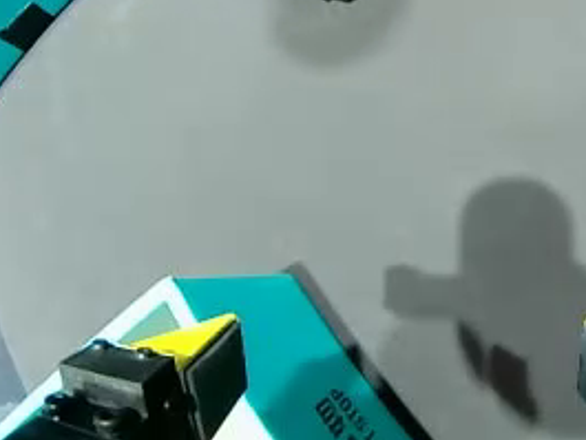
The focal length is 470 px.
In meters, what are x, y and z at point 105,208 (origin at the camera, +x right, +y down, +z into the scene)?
(-0.174, -0.005, 0.404)

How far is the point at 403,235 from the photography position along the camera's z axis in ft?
0.998

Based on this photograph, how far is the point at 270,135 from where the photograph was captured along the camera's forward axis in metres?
0.346

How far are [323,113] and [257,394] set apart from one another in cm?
20.7

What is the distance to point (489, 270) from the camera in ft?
0.922

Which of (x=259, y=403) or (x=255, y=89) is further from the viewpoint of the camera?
(x=255, y=89)

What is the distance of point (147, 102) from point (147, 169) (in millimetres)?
59

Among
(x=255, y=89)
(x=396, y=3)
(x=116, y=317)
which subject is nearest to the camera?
(x=396, y=3)

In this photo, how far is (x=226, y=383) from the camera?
0.107 m

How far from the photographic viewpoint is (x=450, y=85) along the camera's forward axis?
0.299 m

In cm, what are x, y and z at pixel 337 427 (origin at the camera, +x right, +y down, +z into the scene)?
(1.7, 10.9, 22.9)

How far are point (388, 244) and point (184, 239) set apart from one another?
0.162m

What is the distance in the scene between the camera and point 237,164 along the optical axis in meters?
0.355

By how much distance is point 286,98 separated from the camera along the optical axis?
1.130ft

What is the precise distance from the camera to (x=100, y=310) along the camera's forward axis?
399 millimetres

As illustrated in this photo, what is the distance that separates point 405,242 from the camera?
0.994ft

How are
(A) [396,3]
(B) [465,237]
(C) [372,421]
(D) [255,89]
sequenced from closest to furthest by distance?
(C) [372,421] → (B) [465,237] → (A) [396,3] → (D) [255,89]

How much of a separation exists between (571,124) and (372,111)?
13.9cm

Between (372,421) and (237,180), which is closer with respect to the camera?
(372,421)

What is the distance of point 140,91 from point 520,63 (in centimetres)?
32.1

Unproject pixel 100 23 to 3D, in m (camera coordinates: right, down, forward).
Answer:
(-0.216, -0.191, 0.436)

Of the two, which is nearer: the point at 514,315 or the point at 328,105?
the point at 514,315

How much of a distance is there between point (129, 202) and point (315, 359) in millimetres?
219
